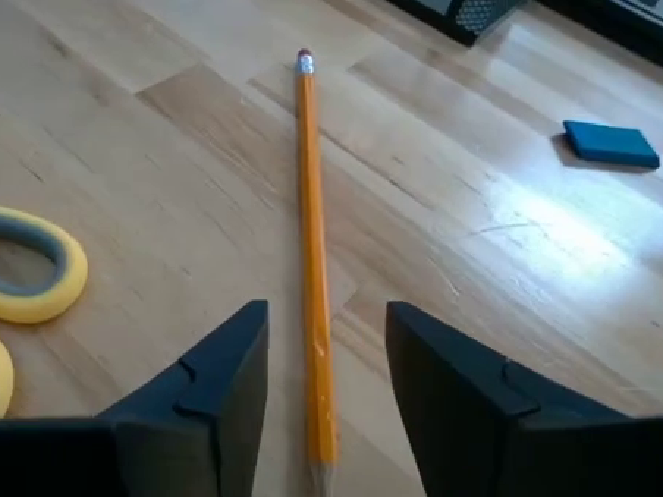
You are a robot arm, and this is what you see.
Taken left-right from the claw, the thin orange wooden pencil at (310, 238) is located 3 mm to the left.
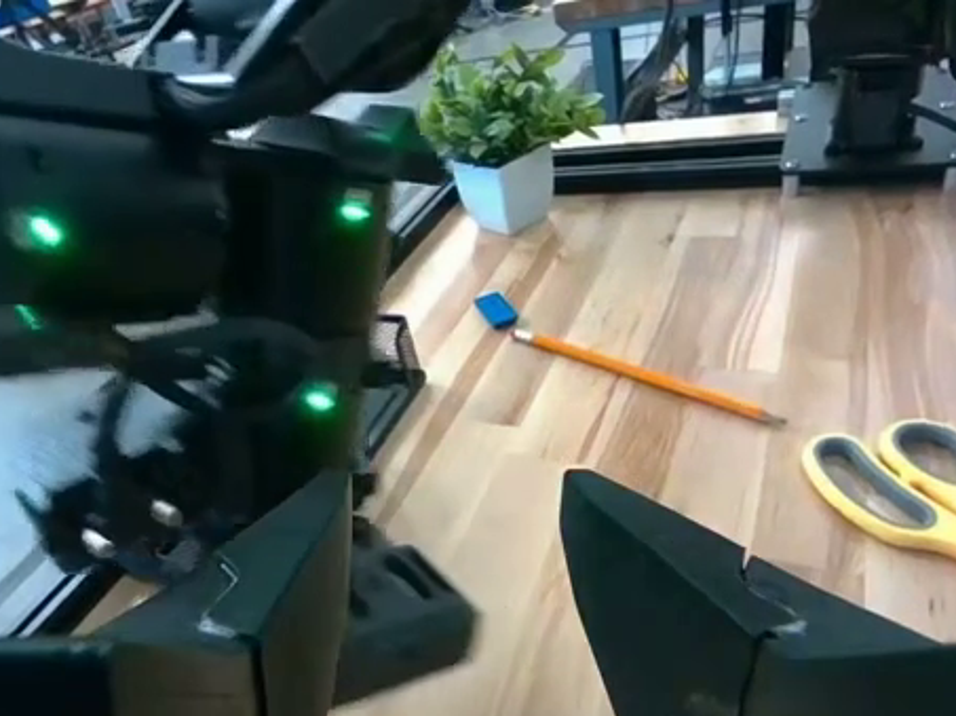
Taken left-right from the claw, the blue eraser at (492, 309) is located 52 mm to the right.
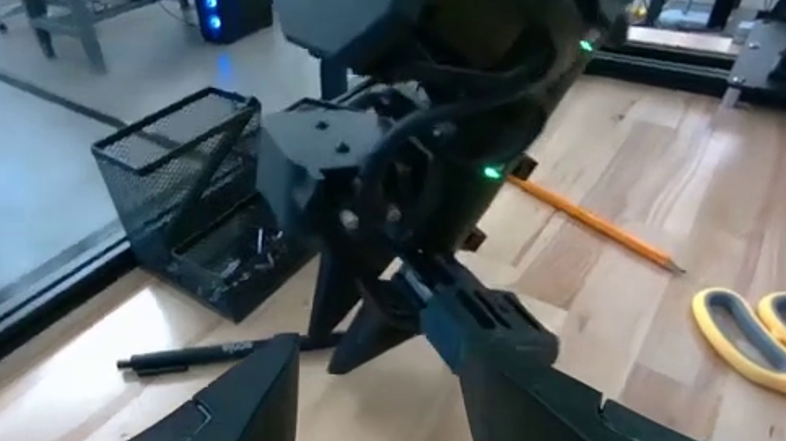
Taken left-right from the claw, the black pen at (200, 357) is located 95 mm to the left.
